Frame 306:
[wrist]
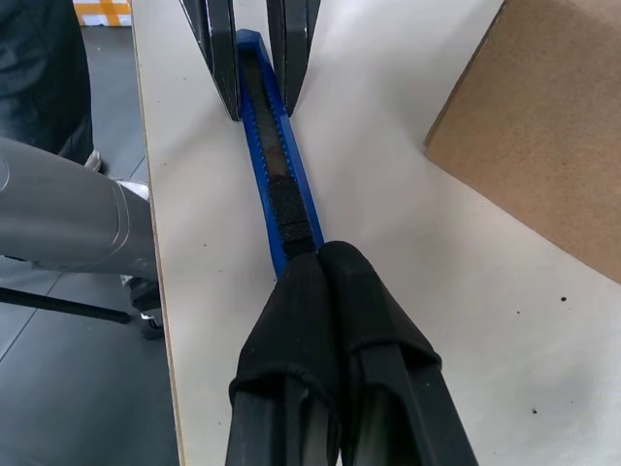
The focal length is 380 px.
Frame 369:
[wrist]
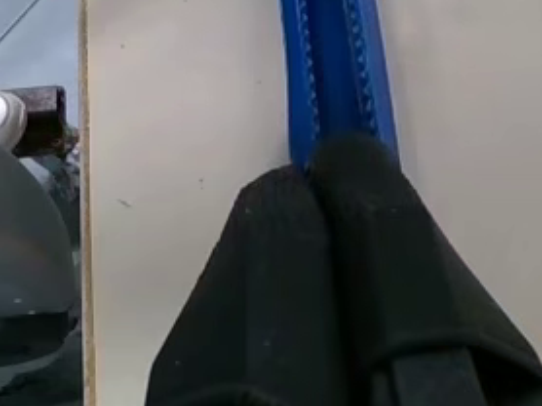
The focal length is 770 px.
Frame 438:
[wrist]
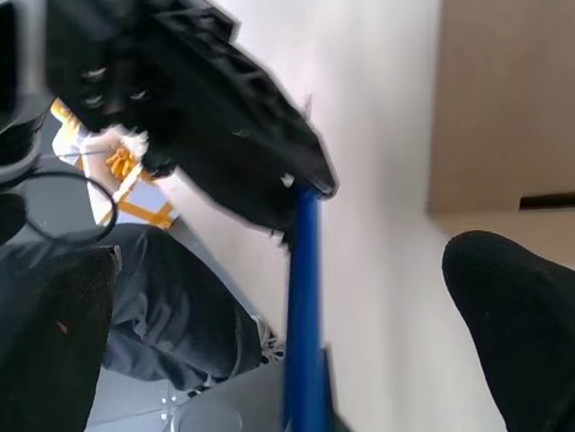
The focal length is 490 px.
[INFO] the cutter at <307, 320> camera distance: 5 in
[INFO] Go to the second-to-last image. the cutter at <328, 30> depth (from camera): 5 in
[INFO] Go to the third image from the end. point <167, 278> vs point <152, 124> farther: Point <152, 124>
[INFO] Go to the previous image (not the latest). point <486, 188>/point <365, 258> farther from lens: Point <486, 188>
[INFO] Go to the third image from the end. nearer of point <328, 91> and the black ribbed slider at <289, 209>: The black ribbed slider at <289, 209>
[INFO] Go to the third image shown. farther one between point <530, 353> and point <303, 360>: Point <303, 360>
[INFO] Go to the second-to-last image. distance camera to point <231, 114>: 5 in
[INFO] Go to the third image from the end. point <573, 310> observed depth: 5 in
